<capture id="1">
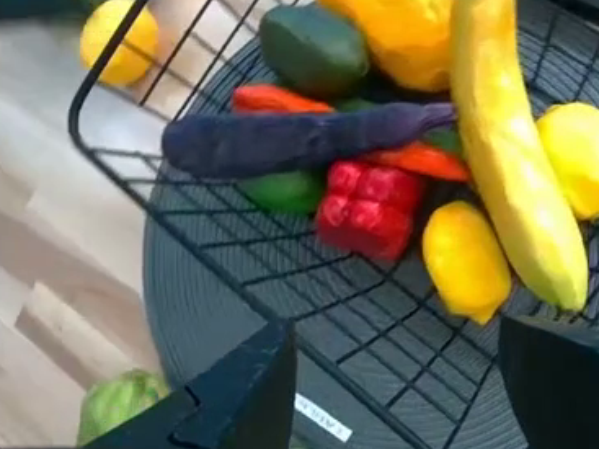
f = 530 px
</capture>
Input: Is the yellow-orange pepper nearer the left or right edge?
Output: right
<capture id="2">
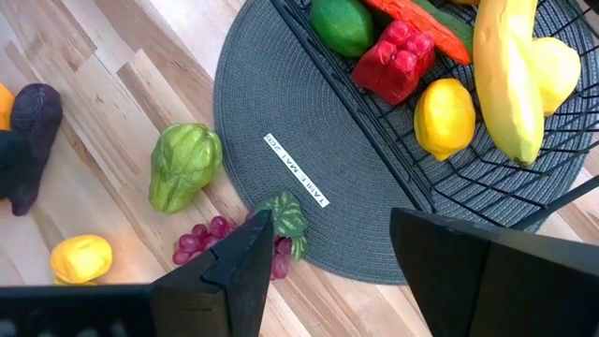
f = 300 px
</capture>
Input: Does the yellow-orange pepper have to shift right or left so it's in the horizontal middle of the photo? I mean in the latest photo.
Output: right
